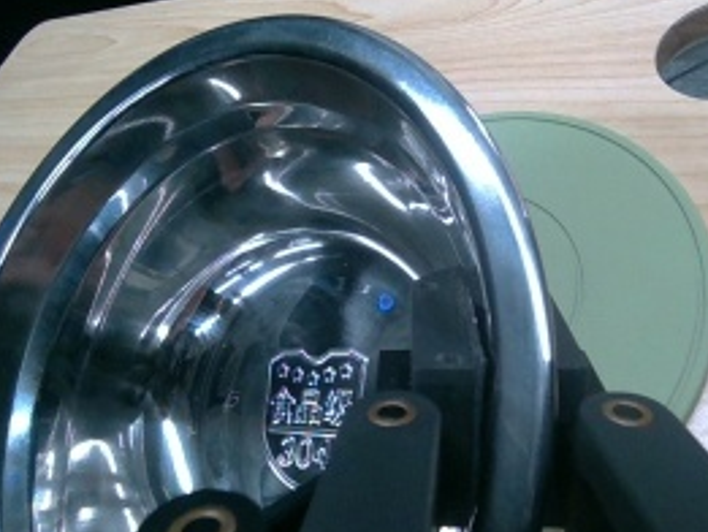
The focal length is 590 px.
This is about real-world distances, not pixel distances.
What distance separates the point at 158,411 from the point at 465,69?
0.185 metres

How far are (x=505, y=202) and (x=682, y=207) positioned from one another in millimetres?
120

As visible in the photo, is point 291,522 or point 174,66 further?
point 174,66

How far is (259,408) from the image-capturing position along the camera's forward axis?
167 millimetres

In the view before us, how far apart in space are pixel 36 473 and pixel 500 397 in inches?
5.62

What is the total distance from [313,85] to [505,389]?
8.3 cm

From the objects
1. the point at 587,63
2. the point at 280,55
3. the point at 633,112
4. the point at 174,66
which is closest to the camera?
the point at 280,55

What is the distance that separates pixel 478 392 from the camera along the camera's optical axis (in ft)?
0.244

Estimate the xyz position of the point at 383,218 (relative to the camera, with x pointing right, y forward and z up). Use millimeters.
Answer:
(8, 155, 12)

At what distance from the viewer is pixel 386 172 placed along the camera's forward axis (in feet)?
0.473

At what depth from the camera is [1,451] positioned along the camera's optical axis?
0.531ft

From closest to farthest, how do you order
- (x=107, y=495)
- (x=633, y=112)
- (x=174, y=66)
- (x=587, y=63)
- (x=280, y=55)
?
(x=280, y=55), (x=174, y=66), (x=107, y=495), (x=633, y=112), (x=587, y=63)

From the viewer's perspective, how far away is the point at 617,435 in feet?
0.211

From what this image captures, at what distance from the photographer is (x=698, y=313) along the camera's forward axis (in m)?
0.156

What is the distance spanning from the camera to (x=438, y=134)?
93mm

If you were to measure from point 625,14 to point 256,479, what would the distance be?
0.219 meters

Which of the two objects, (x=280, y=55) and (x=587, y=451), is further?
(x=280, y=55)

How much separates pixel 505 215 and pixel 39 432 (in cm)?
14.9

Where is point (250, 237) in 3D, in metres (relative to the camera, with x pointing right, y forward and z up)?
(-0.030, 0.179, 0.008)

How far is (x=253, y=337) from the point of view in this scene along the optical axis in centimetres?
17.5

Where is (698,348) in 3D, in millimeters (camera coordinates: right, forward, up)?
(95, 152, -23)

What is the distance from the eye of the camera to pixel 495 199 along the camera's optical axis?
0.085m

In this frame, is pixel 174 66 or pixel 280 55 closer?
pixel 280 55
